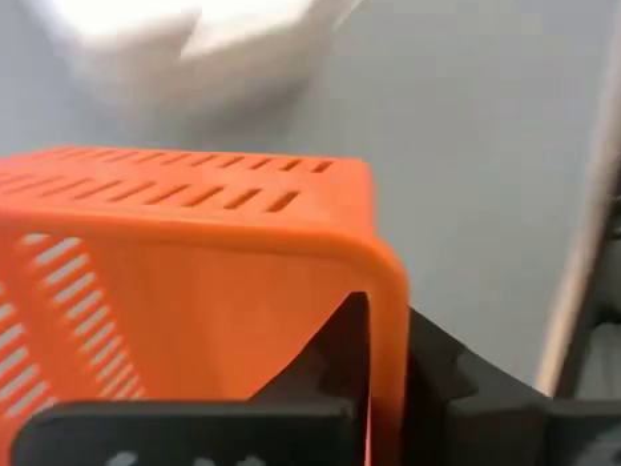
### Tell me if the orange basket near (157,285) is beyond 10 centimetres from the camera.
yes

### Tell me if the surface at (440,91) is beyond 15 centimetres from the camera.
yes

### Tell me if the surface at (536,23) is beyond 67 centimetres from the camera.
no

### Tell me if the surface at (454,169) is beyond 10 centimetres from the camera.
yes

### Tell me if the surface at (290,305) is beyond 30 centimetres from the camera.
no

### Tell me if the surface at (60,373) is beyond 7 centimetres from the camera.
yes

